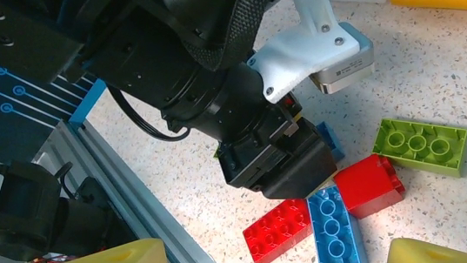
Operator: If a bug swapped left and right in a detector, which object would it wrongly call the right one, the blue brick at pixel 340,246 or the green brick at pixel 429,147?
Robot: the blue brick
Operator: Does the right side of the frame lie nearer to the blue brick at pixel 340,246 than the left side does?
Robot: yes
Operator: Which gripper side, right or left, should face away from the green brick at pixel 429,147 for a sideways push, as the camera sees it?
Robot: left
